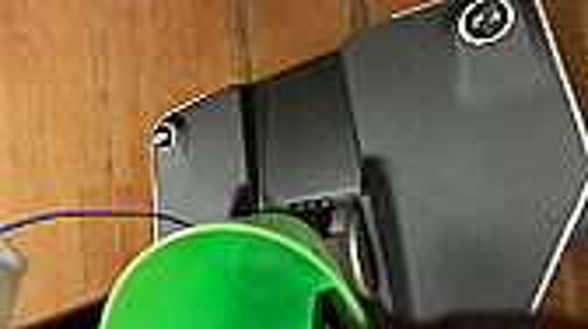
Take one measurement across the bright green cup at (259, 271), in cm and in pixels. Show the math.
Real size ~ 8.6 cm
Edge pixels: (127, 271), (337, 271)
Apparent size = 337 - 127 = 210 px
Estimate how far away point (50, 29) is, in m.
1.278
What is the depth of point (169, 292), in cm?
14.6
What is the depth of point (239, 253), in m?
0.169
